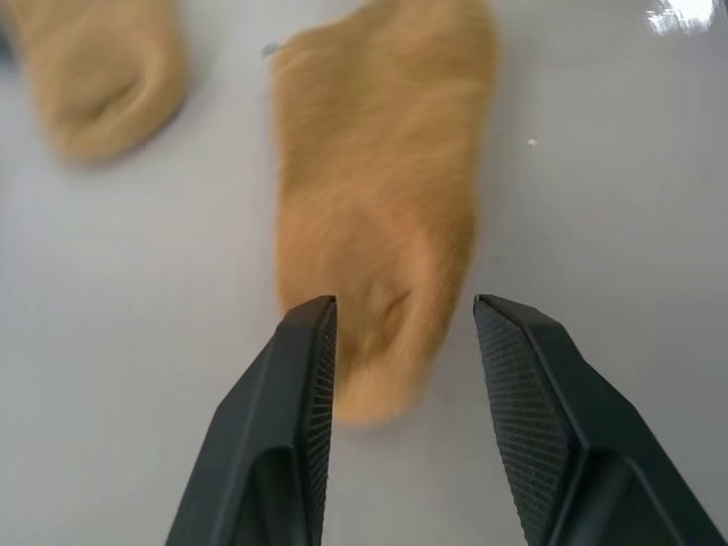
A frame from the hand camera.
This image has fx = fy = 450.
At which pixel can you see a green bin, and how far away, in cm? not in frame
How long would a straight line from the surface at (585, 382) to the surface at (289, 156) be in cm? about 12.0 centimeters
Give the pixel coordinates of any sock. (380, 170)
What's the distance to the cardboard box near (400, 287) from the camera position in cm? not in frame
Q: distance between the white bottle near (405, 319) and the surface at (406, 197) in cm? no white bottle in view
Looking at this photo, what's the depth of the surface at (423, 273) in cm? about 11.6 centimeters
